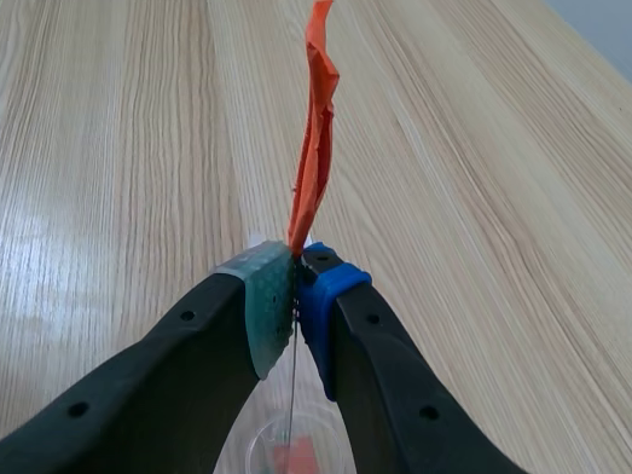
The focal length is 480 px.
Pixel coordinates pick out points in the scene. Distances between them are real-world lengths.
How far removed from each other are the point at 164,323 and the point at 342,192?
26.7cm

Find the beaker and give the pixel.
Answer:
[278, 466]

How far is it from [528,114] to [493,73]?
0.066 m

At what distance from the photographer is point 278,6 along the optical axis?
511mm

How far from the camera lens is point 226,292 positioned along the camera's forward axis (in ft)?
0.315

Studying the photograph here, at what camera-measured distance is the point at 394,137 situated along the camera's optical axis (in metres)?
0.387

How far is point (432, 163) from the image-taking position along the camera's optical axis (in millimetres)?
370

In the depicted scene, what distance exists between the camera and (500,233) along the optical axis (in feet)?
1.072

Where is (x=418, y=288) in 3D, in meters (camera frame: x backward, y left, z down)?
(-0.295, -0.065, 0.032)

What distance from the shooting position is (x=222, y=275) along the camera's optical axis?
0.103 meters

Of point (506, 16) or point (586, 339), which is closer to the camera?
point (586, 339)

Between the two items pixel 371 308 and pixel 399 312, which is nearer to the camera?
pixel 371 308

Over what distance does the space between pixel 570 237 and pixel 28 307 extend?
35.3 cm

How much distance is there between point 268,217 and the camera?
0.327 m

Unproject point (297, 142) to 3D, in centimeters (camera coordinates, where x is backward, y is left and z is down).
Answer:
(-37.7, 1.4, -7.5)

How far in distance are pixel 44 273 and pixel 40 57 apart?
9.50 inches

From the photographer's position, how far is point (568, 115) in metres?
0.420

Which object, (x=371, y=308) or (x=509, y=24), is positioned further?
(x=509, y=24)
